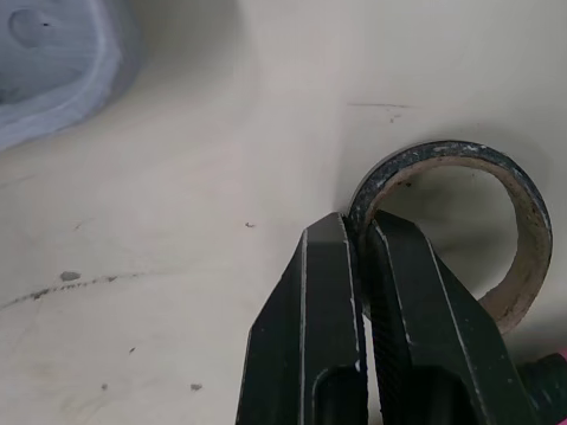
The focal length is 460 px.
Operator: Is point (242, 1) more remote from the camera than point (360, 385)? Write 1 for yes and 0 for no.
Robot: 1
Operator: What distance is point (427, 248) from the camera at? A rough figure will do. Spell it out.
Robot: eight centimetres
Operator: What's the camera depth reading for point (191, 410)? A rough figure will do. Spell it out.
Robot: twelve centimetres
Operator: Distance, point (378, 27) to point (360, 385)? A rough figure will do. Spell it out.
Robot: six centimetres
Operator: Quick one: depth of point (66, 194)? A rough figure will do. Spell it out.
Robot: ten centimetres
Operator: Can you tell how far point (378, 27) is from the camera? A rough figure will do. Spell it out.
Robot: nine centimetres
Operator: Has point (233, 63) got more than 6 centimetres of space between it and the camera? Write 1 for yes and 0 for no.
Robot: 1
Operator: Report the point-to-point distance between point (233, 63) and point (66, 194). A rough figure will do. Spell it out.
Robot: five centimetres
